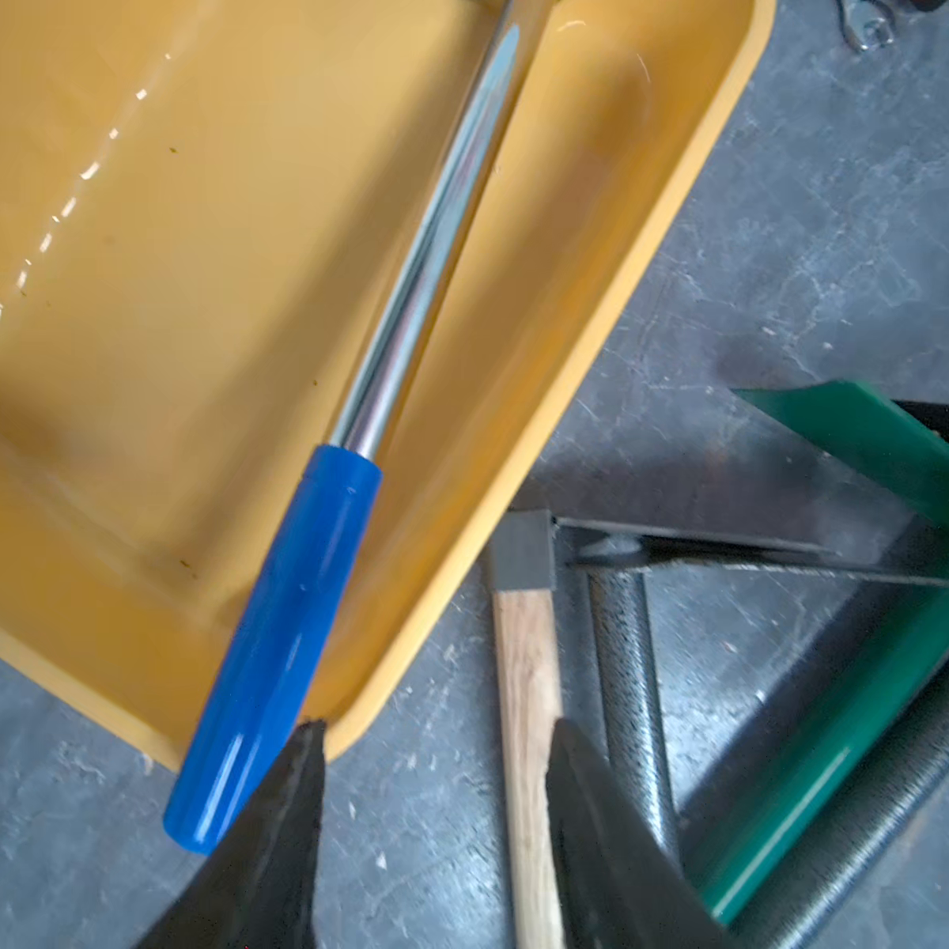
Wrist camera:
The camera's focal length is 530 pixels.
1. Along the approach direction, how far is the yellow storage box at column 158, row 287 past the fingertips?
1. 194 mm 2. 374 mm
1
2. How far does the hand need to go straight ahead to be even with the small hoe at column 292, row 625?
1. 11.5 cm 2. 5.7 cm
2
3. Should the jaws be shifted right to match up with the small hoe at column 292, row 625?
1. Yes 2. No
2
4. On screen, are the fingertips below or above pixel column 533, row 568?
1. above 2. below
2
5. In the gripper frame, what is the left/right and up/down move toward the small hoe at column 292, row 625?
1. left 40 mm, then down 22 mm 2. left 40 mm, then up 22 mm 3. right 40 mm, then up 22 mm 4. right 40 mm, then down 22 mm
1
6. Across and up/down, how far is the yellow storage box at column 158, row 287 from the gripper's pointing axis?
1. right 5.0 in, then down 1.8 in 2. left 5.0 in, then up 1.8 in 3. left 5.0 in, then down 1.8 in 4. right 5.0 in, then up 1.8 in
2
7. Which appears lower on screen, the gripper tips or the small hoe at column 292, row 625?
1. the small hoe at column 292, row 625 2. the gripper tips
2
